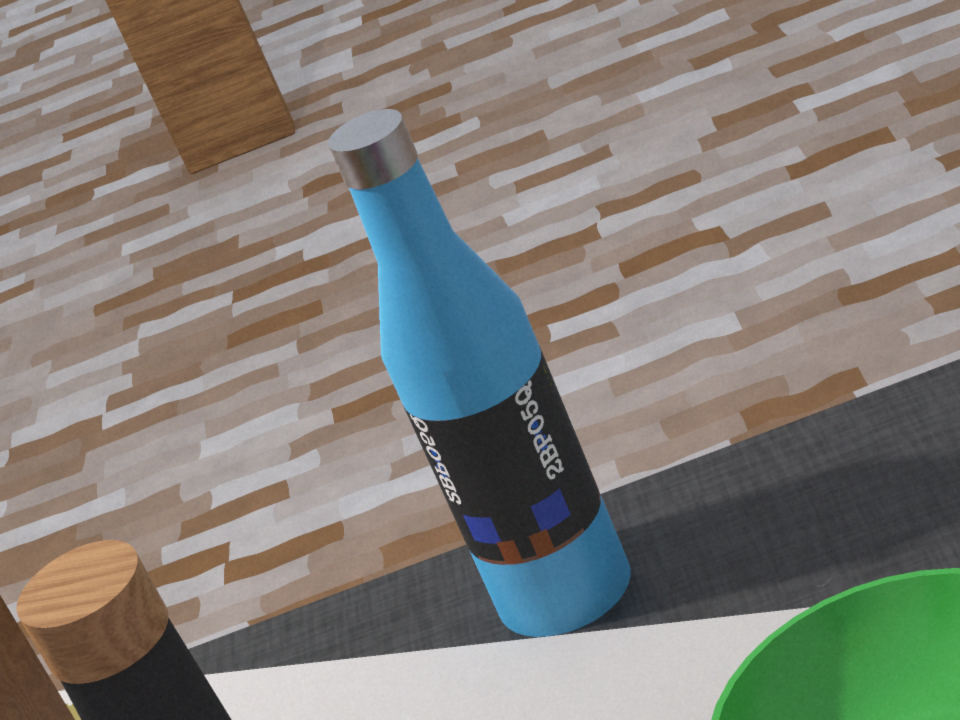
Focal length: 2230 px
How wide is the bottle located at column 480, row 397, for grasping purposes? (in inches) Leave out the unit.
2.3
